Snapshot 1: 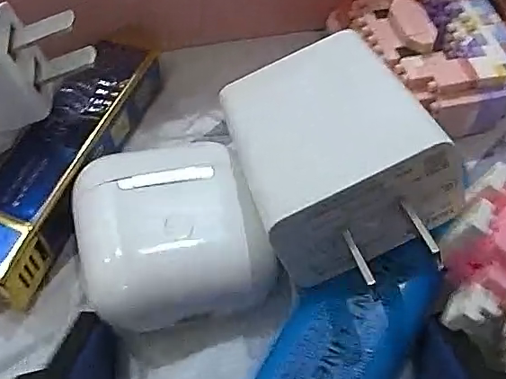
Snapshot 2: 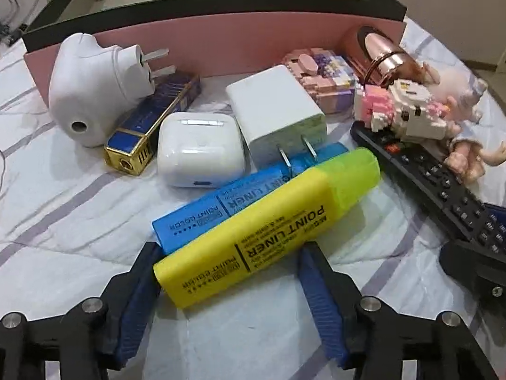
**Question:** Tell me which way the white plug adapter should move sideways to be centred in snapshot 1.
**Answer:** left

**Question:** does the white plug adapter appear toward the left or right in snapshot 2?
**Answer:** left

